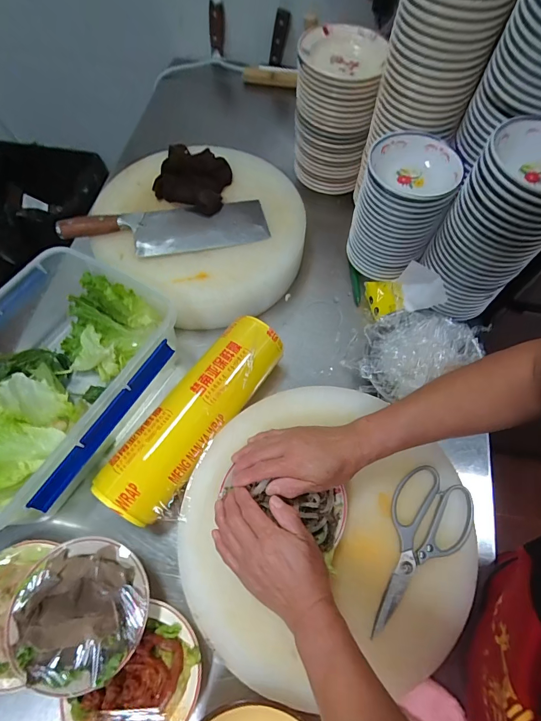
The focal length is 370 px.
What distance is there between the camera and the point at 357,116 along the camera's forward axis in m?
0.614

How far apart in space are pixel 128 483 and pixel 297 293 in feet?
1.362

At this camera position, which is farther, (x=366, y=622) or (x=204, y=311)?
(x=204, y=311)

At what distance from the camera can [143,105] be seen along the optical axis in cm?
104.6

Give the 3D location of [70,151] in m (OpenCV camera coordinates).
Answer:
(-0.605, -0.633, 1.183)

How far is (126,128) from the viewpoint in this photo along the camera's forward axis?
1142mm

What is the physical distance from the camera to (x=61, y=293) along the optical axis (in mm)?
598

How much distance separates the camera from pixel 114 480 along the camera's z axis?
17.18 inches

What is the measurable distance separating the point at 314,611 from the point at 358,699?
72mm

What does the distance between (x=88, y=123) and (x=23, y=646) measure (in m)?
1.300

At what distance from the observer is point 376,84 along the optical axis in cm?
57.3

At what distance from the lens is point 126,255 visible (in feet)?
1.942

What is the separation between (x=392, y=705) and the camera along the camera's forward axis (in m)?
0.268

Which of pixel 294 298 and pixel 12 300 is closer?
pixel 12 300

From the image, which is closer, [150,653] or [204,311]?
[150,653]

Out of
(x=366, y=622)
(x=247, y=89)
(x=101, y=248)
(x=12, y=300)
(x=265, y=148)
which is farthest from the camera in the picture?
(x=265, y=148)

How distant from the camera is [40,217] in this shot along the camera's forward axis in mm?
1090

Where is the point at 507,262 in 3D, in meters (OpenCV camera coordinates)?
(0.332, -0.135, 0.500)

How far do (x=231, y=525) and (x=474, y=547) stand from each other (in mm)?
284

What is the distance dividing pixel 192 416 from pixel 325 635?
11.08 inches

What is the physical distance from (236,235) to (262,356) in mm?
222

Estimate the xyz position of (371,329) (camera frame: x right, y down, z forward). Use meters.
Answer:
(0.162, -0.047, 0.574)

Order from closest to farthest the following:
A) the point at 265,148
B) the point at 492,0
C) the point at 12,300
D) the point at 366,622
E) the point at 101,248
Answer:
the point at 366,622 → the point at 492,0 → the point at 12,300 → the point at 101,248 → the point at 265,148
